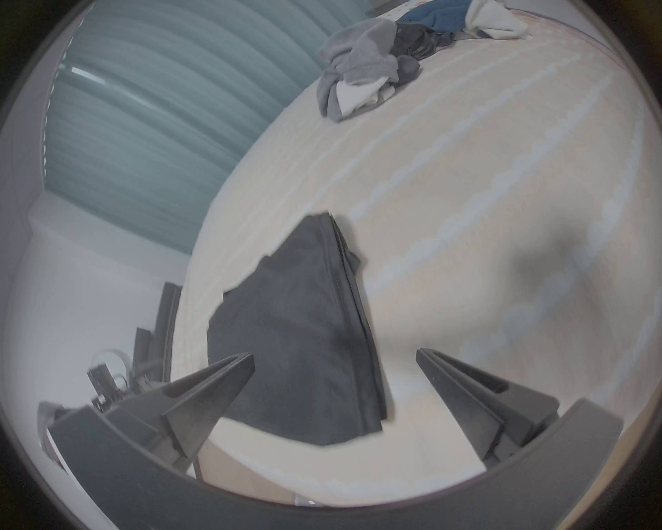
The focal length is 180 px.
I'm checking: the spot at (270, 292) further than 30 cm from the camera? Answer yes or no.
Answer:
No
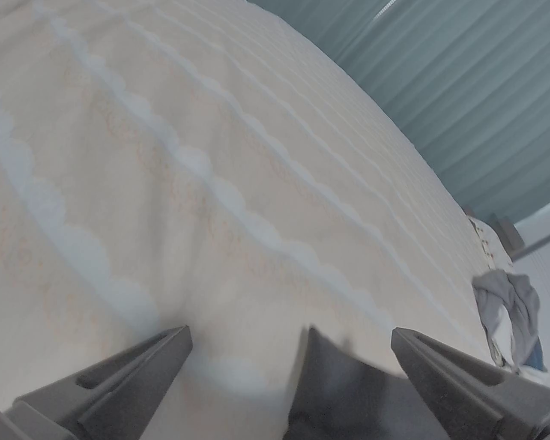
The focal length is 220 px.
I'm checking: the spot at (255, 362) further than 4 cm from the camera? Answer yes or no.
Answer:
Yes
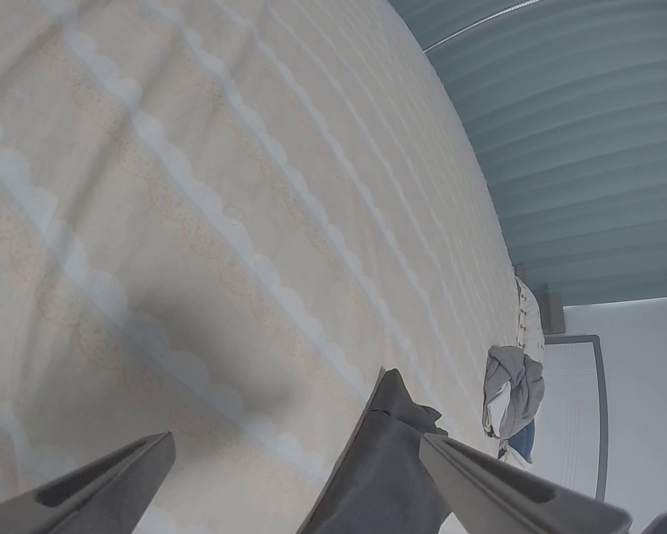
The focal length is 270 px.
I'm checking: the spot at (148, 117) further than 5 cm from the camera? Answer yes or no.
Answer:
Yes
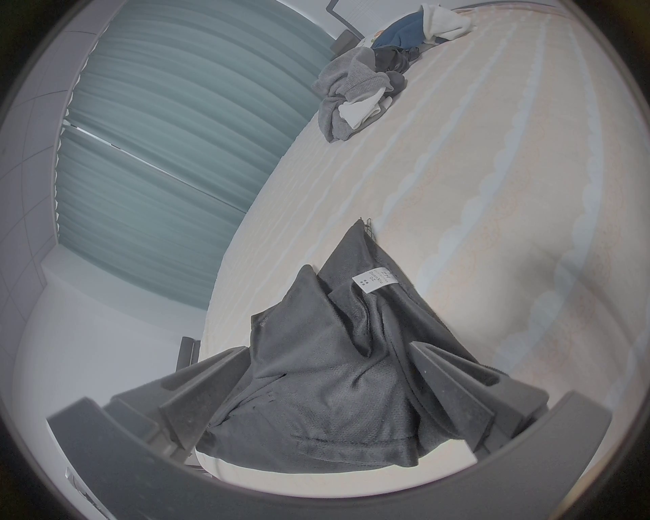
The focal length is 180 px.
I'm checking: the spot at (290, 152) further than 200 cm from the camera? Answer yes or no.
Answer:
No
